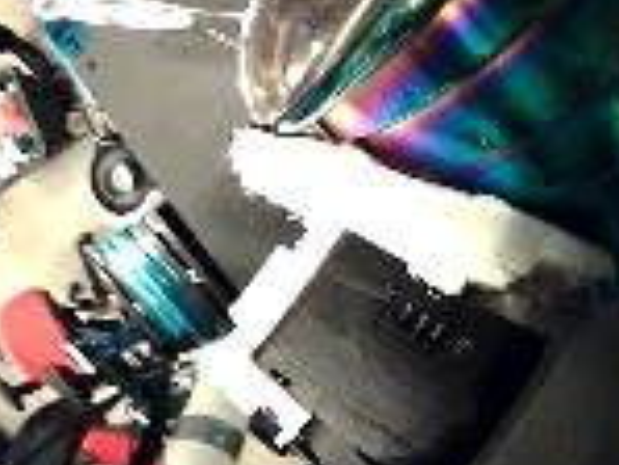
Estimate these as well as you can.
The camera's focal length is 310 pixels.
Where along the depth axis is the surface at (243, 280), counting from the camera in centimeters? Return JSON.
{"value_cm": 36.9}

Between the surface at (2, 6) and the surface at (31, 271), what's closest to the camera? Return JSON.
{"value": "surface at (2, 6)"}

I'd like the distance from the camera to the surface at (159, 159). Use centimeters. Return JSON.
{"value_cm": 31.9}

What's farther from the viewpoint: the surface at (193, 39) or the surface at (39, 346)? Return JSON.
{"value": "surface at (39, 346)"}

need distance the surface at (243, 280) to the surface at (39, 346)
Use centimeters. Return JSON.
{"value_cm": 124.6}

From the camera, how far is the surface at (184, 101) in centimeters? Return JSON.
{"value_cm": 29.1}

